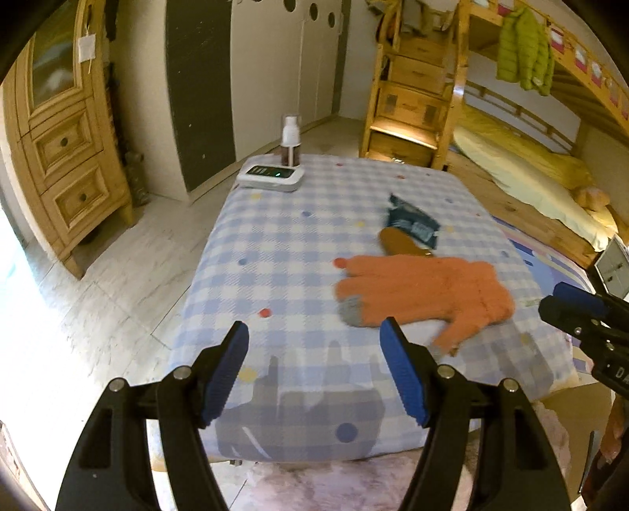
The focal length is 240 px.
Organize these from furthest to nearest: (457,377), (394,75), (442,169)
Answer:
(394,75) > (442,169) > (457,377)

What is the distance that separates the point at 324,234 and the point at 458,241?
0.183 m

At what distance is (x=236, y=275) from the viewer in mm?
223

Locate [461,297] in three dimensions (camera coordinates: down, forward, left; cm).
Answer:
(2.9, 18.8, -13.3)

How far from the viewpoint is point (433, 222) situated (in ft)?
0.923

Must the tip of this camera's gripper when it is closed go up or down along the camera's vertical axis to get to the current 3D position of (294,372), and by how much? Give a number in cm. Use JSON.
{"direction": "down", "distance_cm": 4.2}

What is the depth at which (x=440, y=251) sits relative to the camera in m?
0.265

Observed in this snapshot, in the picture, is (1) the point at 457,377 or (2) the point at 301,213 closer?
(1) the point at 457,377

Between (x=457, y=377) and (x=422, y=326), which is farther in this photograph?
(x=422, y=326)

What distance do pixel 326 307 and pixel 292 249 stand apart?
3.05 inches

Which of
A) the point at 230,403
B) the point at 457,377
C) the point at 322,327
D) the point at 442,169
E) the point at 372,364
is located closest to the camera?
the point at 457,377

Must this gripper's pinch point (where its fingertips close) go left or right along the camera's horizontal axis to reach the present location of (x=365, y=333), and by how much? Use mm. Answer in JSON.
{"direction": "right", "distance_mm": 42}

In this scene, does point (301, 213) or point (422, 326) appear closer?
point (422, 326)

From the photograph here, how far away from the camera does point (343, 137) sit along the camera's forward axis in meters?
1.812

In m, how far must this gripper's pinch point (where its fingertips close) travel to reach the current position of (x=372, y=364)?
0.072

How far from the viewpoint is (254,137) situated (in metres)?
1.265

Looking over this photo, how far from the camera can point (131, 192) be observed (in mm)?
953

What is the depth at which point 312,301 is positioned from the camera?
0.207m

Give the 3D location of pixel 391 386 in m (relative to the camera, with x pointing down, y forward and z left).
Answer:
(0.089, 0.157, -0.058)

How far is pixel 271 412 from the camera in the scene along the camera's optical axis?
0.461ft

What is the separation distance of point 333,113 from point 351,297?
2641 millimetres

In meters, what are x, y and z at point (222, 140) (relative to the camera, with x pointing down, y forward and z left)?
(-0.629, 1.037, 0.458)

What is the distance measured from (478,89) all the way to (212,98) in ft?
8.083

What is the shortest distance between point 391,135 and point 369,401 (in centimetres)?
144.8

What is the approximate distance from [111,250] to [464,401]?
47.30 inches

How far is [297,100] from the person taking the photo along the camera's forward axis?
4.948 feet

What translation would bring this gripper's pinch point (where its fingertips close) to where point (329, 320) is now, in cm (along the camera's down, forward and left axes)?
(1.0, 6.5, -1.3)
